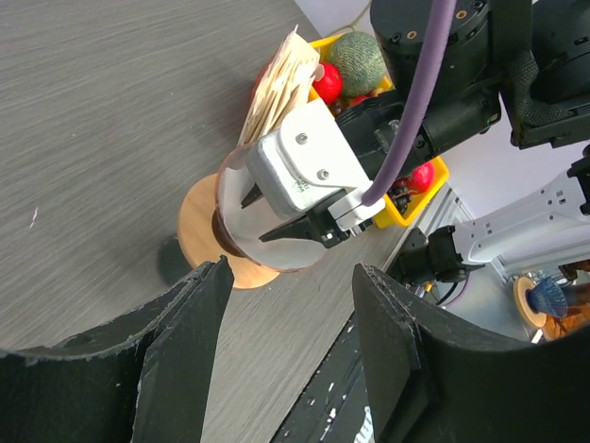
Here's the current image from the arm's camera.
Seen from the camera, pixel (x=343, y=389) lies at a depth of 21.0 inches.
The actual distance between pixel (x=450, y=63) and pixel (x=343, y=389) is close to 18.7 inches.
From where the picture was taken, pixel (x=493, y=220) is about 20.9 inches away.
Between pixel (x=74, y=225) and pixel (x=259, y=25), the greater distance from the camera belongs to pixel (x=259, y=25).
The distance between the lens and pixel (x=337, y=62) is 27.0 inches.
distance from pixel (x=259, y=25) to pixel (x=74, y=225) is roughly 20.2 inches
